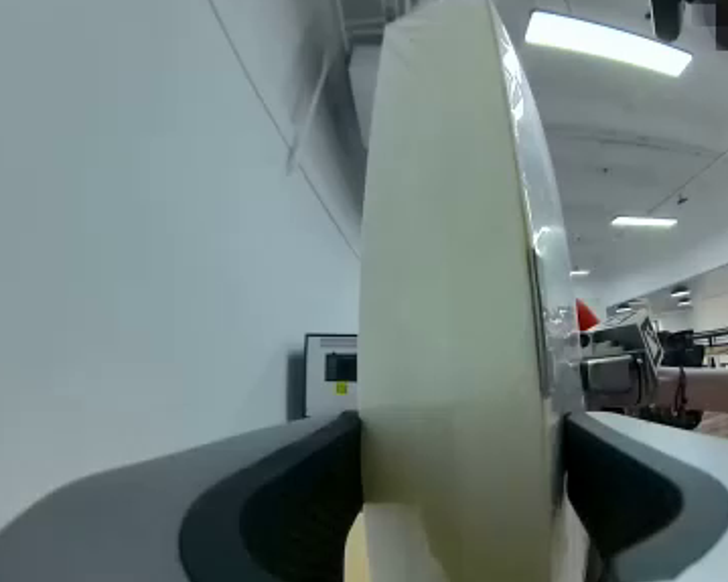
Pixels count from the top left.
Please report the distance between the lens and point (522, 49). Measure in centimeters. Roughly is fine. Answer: 169 cm
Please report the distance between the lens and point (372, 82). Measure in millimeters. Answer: 1696 mm
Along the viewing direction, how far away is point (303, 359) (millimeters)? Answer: 1751 mm
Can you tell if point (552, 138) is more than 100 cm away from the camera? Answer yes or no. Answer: Yes
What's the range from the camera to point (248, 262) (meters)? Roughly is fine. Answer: 1.27 m
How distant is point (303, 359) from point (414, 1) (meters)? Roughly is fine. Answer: 2.16 m
